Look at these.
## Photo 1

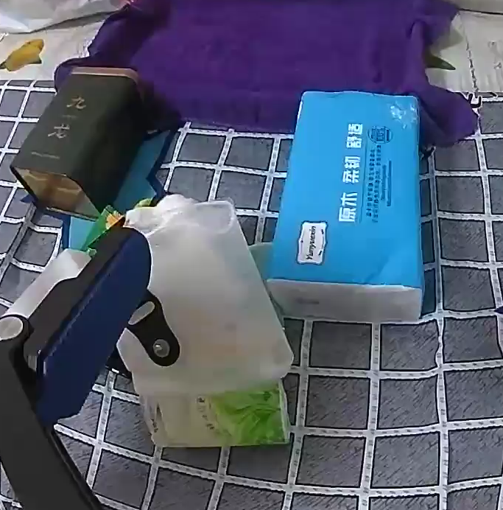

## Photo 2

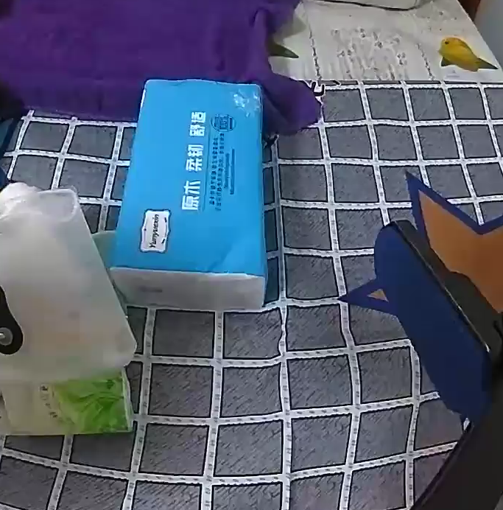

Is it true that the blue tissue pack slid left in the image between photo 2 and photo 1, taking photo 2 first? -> no
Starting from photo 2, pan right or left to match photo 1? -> left
